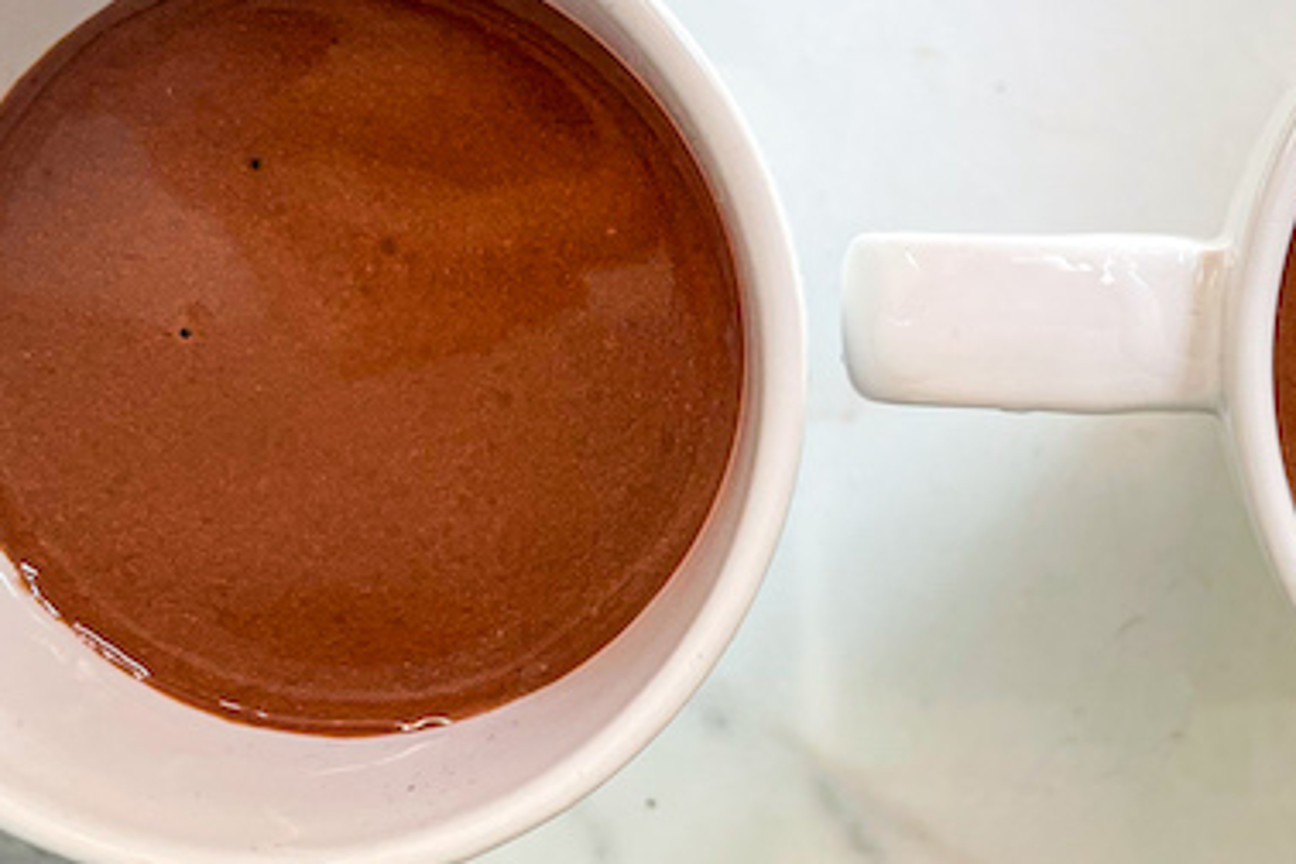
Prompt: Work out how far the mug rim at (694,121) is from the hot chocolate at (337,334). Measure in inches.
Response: ~2.3 in

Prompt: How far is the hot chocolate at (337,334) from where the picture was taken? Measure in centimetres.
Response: ~24.0 cm

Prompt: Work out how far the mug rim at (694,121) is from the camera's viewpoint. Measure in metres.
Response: ~0.200 m

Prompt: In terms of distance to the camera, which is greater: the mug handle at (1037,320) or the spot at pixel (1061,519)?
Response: the spot at pixel (1061,519)

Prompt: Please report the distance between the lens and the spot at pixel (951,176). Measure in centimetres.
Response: ~25.0 cm

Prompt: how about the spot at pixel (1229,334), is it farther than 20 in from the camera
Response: no

